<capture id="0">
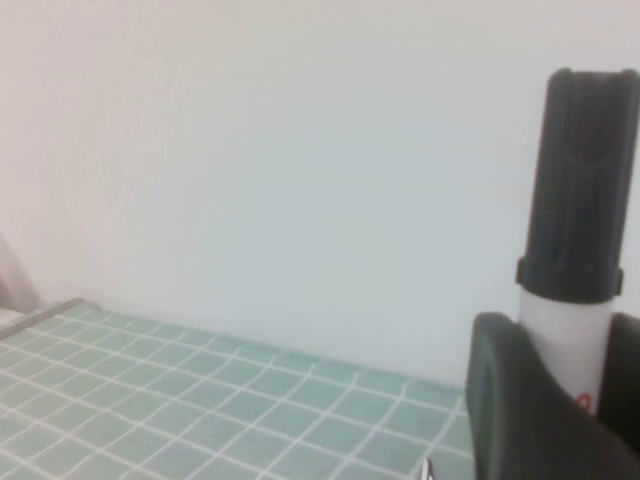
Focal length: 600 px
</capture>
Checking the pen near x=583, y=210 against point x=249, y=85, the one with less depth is the pen near x=583, y=210.
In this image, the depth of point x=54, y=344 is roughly 77.1 centimeters.
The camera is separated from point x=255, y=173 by 57.2 centimeters.
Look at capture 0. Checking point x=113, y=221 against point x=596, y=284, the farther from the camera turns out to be point x=113, y=221.
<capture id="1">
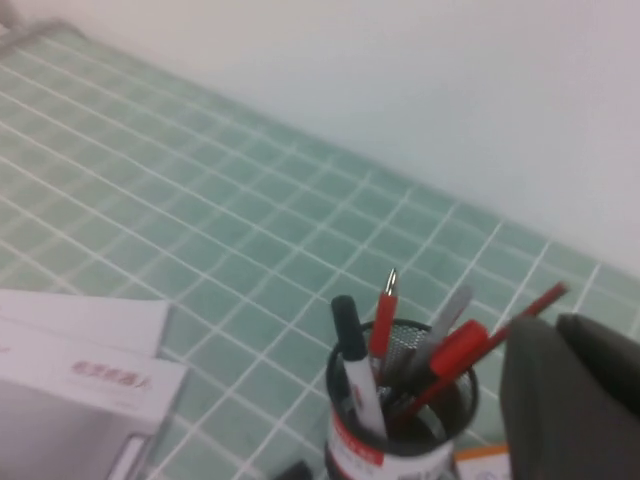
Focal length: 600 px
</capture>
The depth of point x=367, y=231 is 62.9 centimeters.
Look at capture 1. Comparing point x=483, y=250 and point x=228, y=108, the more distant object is point x=228, y=108.
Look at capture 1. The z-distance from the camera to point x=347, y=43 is 61.9 centimeters.
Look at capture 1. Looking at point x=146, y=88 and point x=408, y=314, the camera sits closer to point x=408, y=314.
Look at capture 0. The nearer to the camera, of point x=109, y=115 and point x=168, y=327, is point x=109, y=115.
